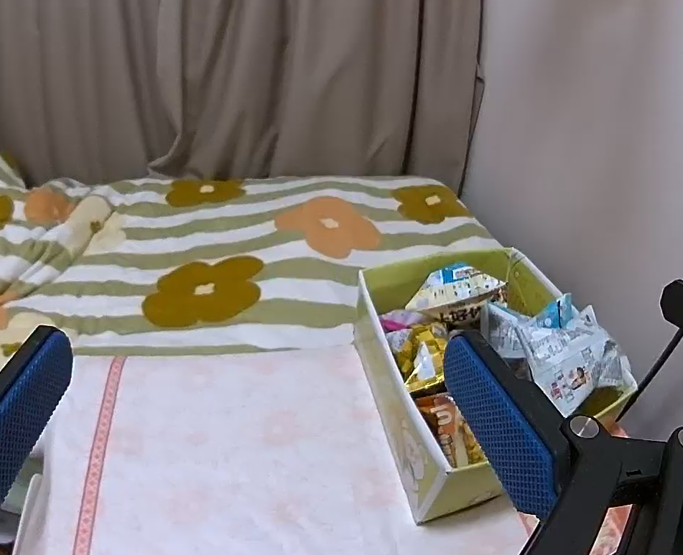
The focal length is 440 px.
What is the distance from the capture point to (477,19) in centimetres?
140.0

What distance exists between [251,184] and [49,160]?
32.78 inches

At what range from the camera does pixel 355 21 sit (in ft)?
4.29

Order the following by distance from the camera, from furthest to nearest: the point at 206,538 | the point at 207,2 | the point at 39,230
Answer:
the point at 207,2, the point at 39,230, the point at 206,538

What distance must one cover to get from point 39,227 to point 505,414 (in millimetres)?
1254

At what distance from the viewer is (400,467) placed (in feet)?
1.53

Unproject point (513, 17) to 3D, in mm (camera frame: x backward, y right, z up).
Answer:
(-1235, 627, 837)

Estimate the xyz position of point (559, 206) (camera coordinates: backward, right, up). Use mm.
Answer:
(-1214, 667, 186)

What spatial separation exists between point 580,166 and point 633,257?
0.31 m

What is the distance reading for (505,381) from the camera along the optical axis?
10.4cm

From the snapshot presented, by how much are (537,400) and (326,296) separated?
0.88m

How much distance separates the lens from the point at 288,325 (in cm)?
87.6

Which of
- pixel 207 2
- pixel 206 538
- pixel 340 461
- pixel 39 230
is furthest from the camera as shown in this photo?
pixel 207 2

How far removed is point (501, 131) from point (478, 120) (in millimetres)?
179

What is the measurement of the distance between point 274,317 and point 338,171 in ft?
3.06

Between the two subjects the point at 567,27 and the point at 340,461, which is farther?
the point at 567,27

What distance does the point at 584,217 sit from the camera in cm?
110.8

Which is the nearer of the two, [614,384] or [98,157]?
[614,384]

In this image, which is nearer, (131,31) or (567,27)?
(567,27)

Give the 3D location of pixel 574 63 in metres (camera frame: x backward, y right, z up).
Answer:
(-1.022, 0.690, 0.558)

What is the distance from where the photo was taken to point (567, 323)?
489 mm

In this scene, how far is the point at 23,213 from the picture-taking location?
1011 mm

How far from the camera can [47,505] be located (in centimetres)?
35.5
